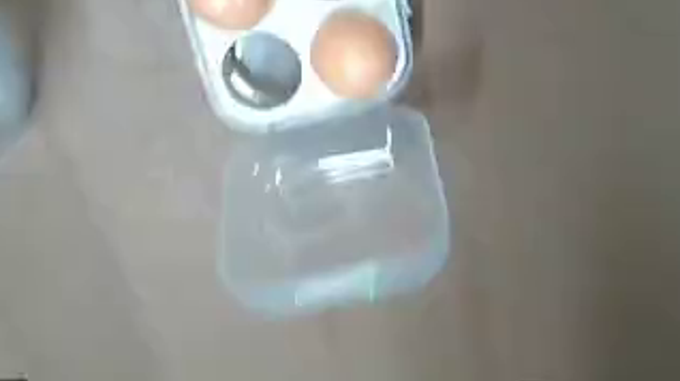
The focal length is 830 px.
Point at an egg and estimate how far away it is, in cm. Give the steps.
Pixel: (353, 52)
Opposite edges: (315, 35), (391, 74)
Size in pixels = √((391 − 315)² + (74 − 35)²) = 85 px
Real size ≈ 4.1 cm
Depth = focal length × real size / size in pixels = 830 × 4.1 / 85 = 40.0 cm
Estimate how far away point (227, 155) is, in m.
0.464
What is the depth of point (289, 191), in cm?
39.7
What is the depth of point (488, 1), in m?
0.432
